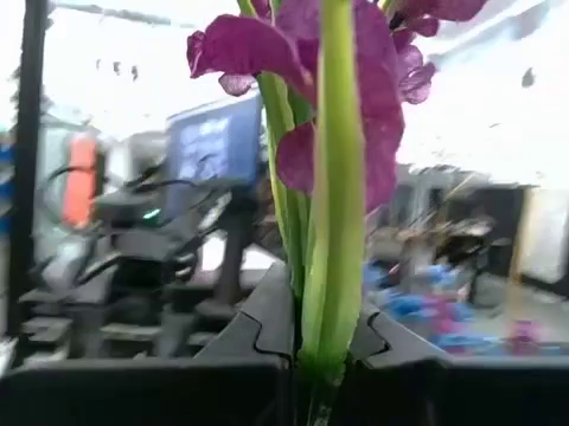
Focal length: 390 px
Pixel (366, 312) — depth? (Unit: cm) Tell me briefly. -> Pixel (366, 312) sits about 7.5 centimetres away.
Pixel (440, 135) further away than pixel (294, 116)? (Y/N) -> Y
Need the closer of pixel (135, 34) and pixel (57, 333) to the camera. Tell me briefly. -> Pixel (57, 333) is closer.
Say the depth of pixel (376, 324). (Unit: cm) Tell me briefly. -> Approximately 7.1 centimetres.
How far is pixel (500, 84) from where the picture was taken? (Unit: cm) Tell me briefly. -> About 423.8 centimetres from the camera.
